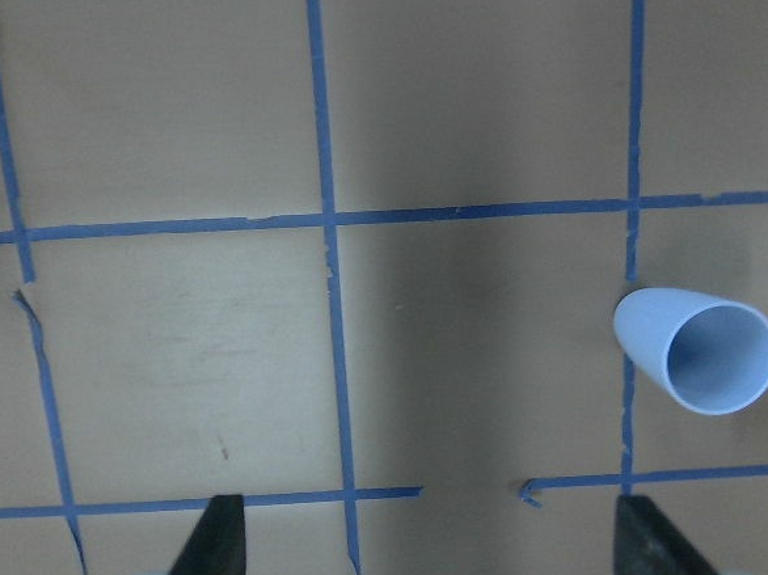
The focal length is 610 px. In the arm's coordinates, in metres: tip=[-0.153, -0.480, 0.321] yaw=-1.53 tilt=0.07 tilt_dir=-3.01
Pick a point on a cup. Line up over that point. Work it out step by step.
Cup: pixel (699, 334)
Where the gripper would land: (393, 286)
Gap right in the picture ~ 0.235 m
Gap up in the picture ~ -0.039 m
Picture right, in the arm's axes = (cos(yaw), sin(yaw)) = (cos(-1.53), sin(-1.53)) = (0.041, -0.999)
Picture up, in the arm's axes = (-sin(yaw), cos(yaw)) = (0.999, 0.041)
Move = gap right * picture right + gap up * picture up = 0.235 * (0.041, -0.999) + (-0.039) * (0.999, 0.041) = (-0.029, -0.236) m
New position = tip + move = (-0.153, -0.480) + (-0.029, -0.236) = (-0.182, -0.716) m
Length of the move = sqrt((-0.029)**2 + (-0.236)**2) = 0.238 m
Lined up before the move (within 0.02 m)? 0.238 >= 0.02, so no
